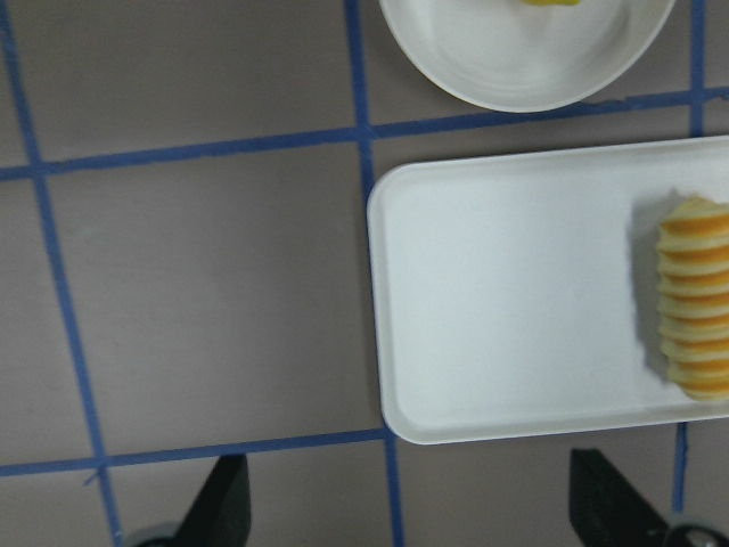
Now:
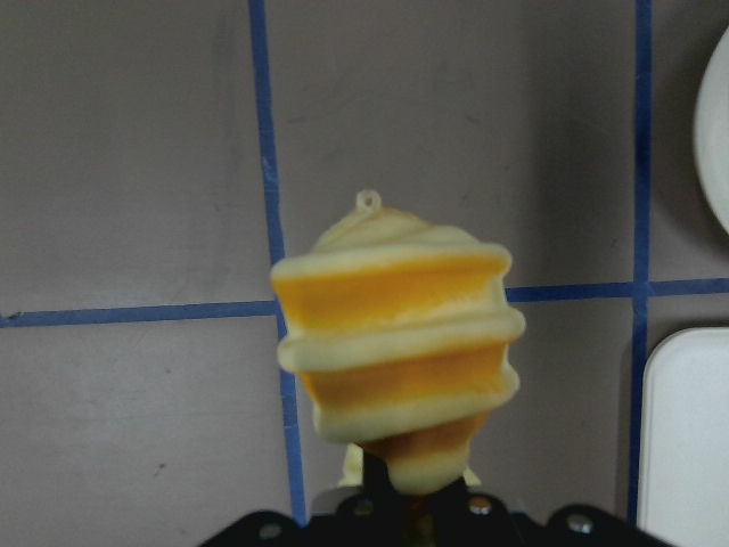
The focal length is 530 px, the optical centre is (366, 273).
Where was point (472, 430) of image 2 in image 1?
moved
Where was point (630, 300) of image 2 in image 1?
[356, 144]
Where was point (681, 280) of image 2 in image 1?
[400, 122]
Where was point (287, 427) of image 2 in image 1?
[62, 283]
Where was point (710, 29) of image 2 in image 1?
out of view
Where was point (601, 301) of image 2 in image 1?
[329, 146]
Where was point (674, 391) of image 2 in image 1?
[406, 228]
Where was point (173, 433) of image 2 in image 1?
out of view
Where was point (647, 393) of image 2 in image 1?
[381, 231]
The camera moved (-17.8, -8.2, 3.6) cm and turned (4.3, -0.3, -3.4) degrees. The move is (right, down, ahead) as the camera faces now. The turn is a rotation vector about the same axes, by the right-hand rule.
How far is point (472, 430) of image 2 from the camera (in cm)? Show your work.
Same point in image 1: it moved, so can't triangulate
Depth: about 12.3 cm
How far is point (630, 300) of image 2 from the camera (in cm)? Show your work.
Same point in image 1: (356, 144)
Lens distortion: small
Corrected for the turn = (356, 144) rotated by (-4.3, 0.3, 3.4) degrees = (365, 185)
Parallax in x = 365 - 630 = -265 px
Pixels from centre = 365 - 366 = -1 px
Depth = (focal length * move right - pixels from centre * move ahead) / parallax = (530 * (-17.8) - (-1) * 3.6) / (-265) = (-9434 - (-3.6)) / (-265) = -9430.4 / (-265) = 35.6 cm
